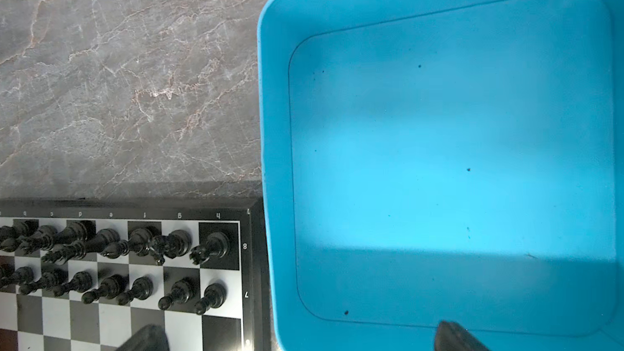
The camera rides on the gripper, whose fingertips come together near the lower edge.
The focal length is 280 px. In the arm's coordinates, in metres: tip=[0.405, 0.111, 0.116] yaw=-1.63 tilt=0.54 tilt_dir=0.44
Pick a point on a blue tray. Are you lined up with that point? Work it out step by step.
Blue tray: pixel (450, 166)
Spot straight below the gripper: (338, 257)
Error right in the image ≈ 0.069 m
Error up in the image ≈ 0.057 m
Image right, in the arm's axes = (cos(yaw), sin(yaw)) = (cos(-1.63), sin(-1.63)) = (-0.059, -0.998)
Image up, in the arm's axes = (-sin(yaw), cos(yaw)) = (0.998, -0.059)
Move = error right × image right + error up × image up = 0.069 × (-0.059, -0.998) + 0.057 × (0.998, -0.059) = (0.053, -0.072) m
New position = tip + move = (0.405, 0.111) + (0.053, -0.072) = (0.458, 0.039) m
Distance to move = √(0.053² + (-0.072)²) = 0.089 m
Lined up (within 0.02 m)? 0.089 ≥ 0.02, so no
